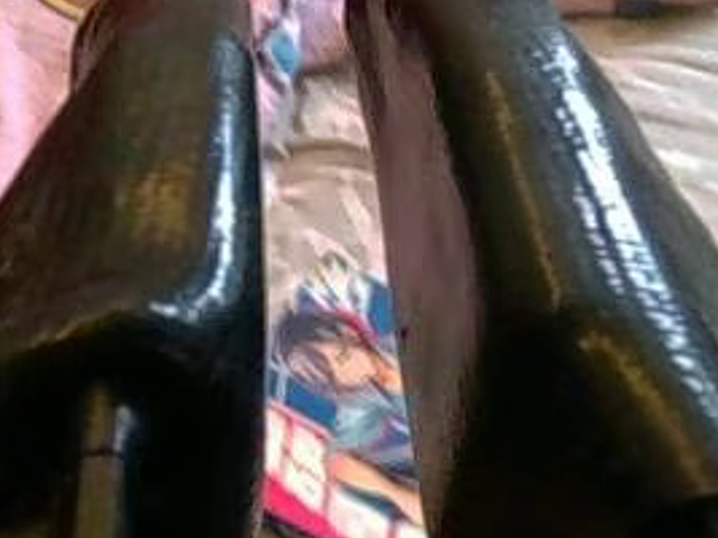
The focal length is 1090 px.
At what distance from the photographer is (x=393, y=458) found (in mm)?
478

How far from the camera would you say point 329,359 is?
51.5 cm

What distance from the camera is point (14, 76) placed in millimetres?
604

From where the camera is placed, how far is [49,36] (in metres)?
0.628

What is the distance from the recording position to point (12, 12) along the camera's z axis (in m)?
0.631

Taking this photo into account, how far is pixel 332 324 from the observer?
0.532 meters

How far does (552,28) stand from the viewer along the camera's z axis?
0.275ft
